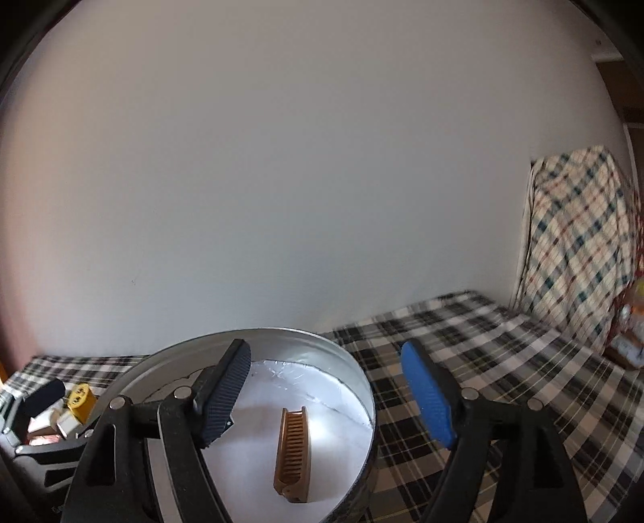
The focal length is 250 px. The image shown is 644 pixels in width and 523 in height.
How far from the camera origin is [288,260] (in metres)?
0.370

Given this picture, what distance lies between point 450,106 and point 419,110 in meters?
0.081

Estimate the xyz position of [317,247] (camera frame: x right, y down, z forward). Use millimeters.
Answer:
(-10, -45, 373)

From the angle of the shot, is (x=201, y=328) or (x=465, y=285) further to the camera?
(x=465, y=285)

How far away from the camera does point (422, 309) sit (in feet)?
1.371

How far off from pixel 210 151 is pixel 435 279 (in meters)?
0.441

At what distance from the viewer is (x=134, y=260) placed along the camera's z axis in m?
0.321

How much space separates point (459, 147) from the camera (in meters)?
0.371

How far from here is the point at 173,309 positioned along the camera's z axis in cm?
35.2

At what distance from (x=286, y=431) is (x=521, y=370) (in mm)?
272

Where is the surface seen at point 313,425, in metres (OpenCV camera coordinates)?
(-0.010, 0.139, 0.203)

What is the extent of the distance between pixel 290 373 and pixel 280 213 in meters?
0.221

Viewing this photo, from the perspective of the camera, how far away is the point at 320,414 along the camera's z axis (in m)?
0.216

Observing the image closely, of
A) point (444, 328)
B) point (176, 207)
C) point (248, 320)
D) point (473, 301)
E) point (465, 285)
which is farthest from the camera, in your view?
point (465, 285)

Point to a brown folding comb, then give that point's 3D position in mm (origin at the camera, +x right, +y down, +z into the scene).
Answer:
[293,455], at (-24, 138, 154)

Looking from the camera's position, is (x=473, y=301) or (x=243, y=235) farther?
(x=473, y=301)

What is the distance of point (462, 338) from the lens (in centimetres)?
31.1

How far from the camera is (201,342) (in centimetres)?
27.2
